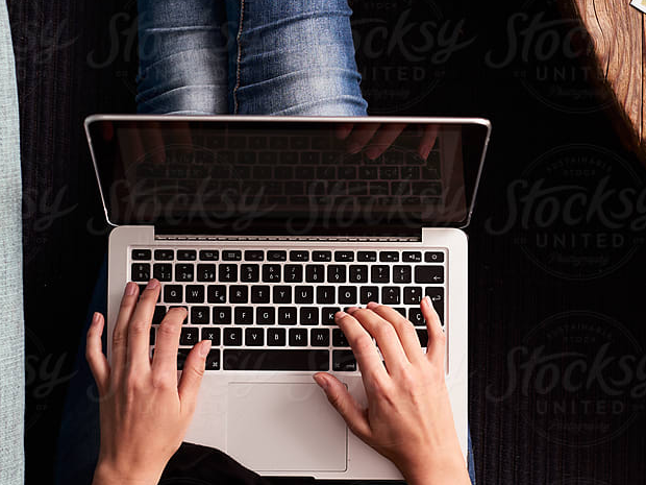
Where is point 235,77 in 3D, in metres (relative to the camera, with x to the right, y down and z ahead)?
(-0.12, -0.23, 1.03)

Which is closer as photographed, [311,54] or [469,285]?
[311,54]

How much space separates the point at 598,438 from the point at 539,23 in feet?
2.41

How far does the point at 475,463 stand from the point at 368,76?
0.70 meters

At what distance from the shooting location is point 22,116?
1316mm

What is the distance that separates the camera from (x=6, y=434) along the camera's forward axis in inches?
30.4

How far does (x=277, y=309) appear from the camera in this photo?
0.94m

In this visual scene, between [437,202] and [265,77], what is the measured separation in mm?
304

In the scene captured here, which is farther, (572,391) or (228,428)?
(572,391)

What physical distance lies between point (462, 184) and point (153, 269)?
39 cm

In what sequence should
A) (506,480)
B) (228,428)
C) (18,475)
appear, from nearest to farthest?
(18,475)
(228,428)
(506,480)

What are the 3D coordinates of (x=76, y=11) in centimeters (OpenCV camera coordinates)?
(-45, -42, 133)

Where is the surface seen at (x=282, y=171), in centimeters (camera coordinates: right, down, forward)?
(-5, -8, 85)

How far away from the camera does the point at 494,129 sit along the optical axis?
1.32 m

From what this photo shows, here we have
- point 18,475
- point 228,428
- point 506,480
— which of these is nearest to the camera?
point 18,475

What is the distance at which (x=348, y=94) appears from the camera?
1.03 metres

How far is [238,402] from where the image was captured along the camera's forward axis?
938mm

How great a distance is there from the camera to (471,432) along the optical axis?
1297 millimetres

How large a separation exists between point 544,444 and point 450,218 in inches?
23.1

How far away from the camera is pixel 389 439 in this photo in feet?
2.96

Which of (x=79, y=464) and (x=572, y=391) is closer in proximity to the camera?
(x=79, y=464)

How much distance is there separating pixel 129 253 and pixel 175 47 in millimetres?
330

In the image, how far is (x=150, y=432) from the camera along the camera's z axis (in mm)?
881
